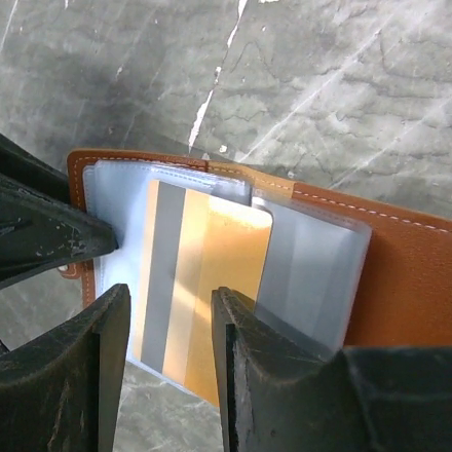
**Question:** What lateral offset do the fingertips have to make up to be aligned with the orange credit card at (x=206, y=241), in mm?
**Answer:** right by 11 millimeters

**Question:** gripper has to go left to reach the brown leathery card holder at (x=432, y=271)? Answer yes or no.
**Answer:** no

